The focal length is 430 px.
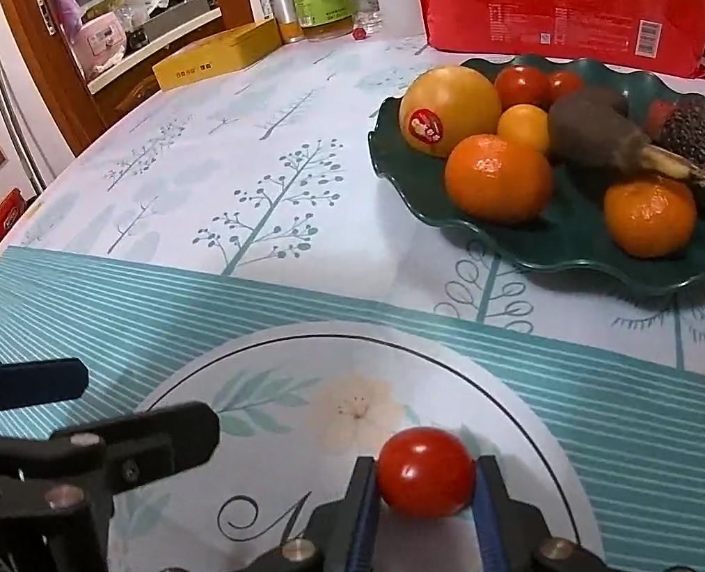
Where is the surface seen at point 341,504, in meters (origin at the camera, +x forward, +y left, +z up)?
(0.090, 0.004, -0.051)

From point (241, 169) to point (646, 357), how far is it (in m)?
0.27

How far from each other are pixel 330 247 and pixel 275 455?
0.10 m

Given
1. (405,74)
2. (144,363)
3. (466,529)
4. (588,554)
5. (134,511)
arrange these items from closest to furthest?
(588,554)
(466,529)
(134,511)
(144,363)
(405,74)

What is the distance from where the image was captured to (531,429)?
0.396ft

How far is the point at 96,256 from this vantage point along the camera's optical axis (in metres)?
0.27

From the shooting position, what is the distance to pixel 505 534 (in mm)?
73

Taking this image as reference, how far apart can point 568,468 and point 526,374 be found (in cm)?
3.6

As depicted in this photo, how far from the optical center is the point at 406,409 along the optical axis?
13.8 centimetres

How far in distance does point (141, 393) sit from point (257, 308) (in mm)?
67

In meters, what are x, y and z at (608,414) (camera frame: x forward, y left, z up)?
(0.116, -0.084, -0.040)

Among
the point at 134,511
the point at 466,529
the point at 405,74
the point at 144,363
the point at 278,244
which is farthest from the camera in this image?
the point at 405,74

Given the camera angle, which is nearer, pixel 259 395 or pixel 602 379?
pixel 602 379

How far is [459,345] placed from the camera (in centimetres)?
14.9

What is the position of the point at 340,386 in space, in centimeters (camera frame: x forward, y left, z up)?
(15.0, 0.5, -3.6)

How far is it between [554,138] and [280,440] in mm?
168

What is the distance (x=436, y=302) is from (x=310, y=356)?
0.175 feet

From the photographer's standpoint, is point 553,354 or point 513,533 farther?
point 553,354

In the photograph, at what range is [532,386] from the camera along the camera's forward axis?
0.13 m

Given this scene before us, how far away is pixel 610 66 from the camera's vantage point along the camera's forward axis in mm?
316

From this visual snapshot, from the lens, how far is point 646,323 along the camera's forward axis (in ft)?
0.44

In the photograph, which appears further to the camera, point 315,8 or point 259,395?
point 315,8

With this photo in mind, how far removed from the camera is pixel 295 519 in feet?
0.40
